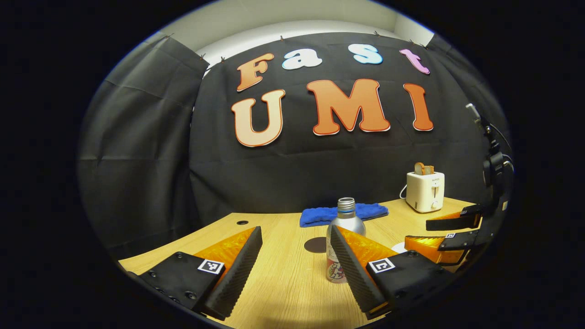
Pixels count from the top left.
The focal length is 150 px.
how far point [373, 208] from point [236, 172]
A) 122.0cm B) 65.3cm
B)

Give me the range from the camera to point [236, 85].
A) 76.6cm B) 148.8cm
A)

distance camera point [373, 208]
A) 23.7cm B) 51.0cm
B)

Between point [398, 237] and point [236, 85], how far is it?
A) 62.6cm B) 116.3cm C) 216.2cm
B)

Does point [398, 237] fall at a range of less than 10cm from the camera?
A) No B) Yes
A)

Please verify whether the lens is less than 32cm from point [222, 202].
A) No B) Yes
A)

